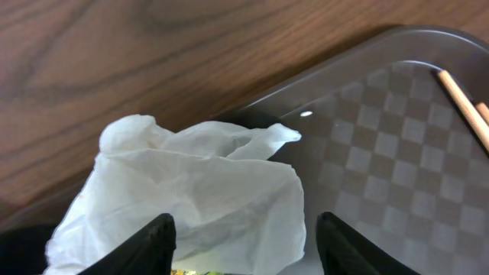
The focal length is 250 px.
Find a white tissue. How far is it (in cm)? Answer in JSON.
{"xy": [195, 174], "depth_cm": 10.8}
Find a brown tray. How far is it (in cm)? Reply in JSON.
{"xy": [387, 159], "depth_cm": 13.3}
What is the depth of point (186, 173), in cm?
10.8
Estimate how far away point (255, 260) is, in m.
0.109
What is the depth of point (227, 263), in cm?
11.0
